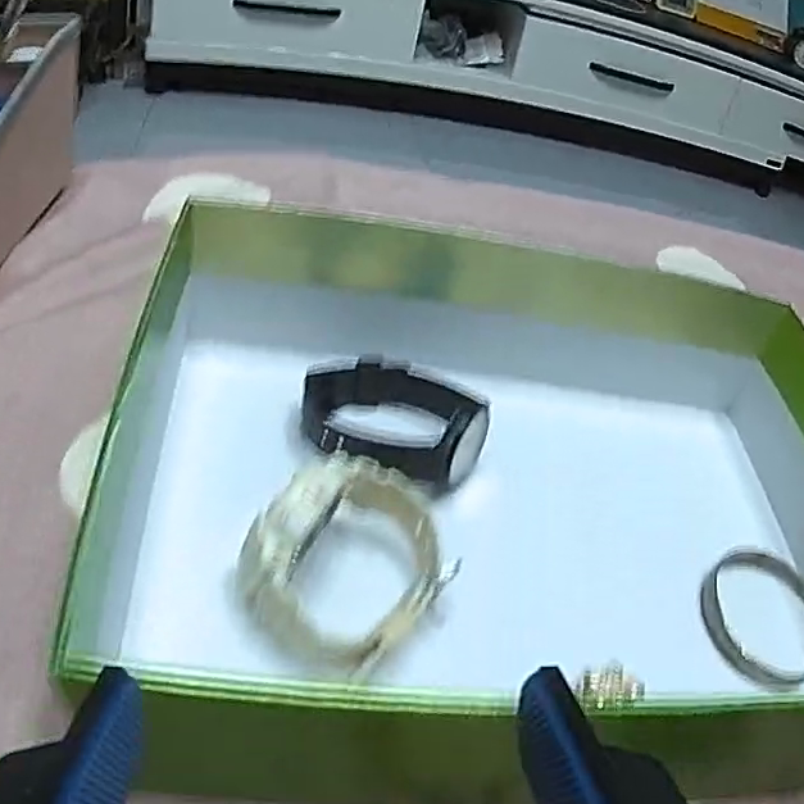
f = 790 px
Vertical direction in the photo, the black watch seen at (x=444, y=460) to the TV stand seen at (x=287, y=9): up.
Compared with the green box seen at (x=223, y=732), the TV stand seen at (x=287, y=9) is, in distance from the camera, farther.
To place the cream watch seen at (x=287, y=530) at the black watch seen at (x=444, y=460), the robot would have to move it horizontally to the right in the image.
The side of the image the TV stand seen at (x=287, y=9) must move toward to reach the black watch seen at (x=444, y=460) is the right.
